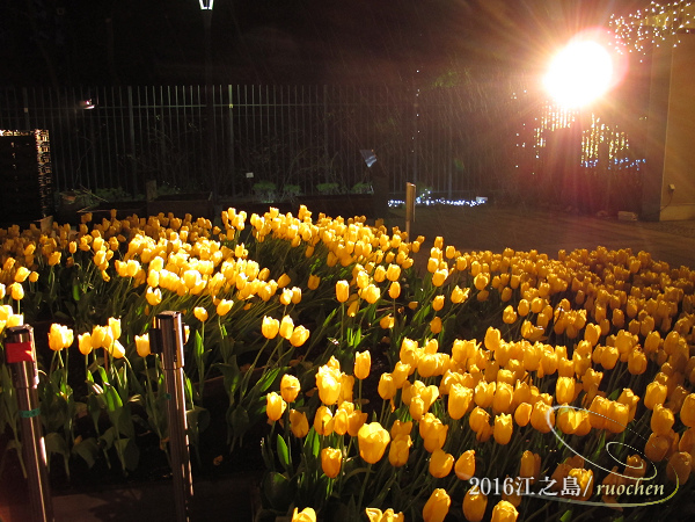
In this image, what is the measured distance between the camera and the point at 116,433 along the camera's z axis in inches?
90.0

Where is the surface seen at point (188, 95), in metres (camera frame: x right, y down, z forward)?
(-3.94, -4.08, 17.45)

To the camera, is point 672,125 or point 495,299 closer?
point 495,299

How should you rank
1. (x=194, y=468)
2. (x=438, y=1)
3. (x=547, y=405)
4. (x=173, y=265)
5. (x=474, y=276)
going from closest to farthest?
(x=547, y=405), (x=194, y=468), (x=173, y=265), (x=474, y=276), (x=438, y=1)

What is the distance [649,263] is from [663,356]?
2.16 m

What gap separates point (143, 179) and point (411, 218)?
1081cm

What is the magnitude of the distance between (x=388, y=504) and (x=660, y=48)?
10.5 m

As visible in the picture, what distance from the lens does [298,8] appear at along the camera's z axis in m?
19.4

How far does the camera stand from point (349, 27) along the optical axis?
763 inches

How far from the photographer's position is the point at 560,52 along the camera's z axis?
1239 cm

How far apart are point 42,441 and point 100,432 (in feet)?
2.32

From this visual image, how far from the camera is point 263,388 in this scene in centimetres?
245

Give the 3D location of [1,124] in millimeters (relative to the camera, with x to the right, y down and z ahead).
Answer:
(-6834, -2690, 13961)

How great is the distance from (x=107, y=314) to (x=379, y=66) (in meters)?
16.5

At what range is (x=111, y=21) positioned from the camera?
19.5 m

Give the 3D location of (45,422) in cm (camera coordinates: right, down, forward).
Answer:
(-99, 53, 233)

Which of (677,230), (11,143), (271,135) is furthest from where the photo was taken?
(271,135)

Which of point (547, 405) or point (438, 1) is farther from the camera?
point (438, 1)

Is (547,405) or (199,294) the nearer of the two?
(547,405)

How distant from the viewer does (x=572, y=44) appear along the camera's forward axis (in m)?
11.8

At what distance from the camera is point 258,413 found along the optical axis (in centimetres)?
239

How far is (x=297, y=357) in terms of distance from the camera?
3.19m

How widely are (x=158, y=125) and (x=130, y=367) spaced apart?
515 inches
